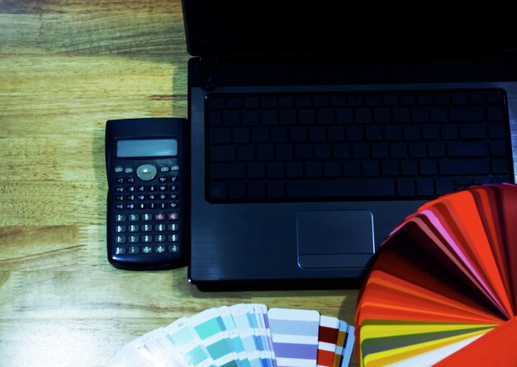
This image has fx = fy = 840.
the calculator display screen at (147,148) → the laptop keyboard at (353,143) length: 8.6 in.
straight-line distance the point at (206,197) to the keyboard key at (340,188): 5.5 in.
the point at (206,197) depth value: 34.4 in.
